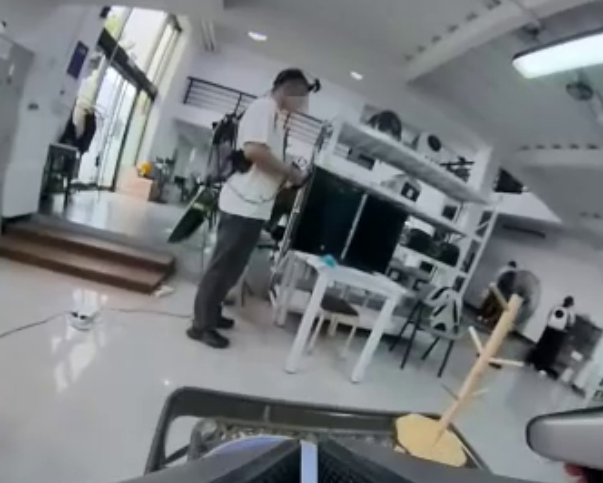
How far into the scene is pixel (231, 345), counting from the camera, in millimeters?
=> 1744 mm.
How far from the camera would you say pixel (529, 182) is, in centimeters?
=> 332.3 cm.
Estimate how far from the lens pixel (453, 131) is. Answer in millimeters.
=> 3081 mm.
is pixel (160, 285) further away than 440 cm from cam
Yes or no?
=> No.
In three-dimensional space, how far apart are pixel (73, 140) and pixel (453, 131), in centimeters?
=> 494.2 cm.
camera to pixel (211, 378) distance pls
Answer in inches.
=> 53.0 in.
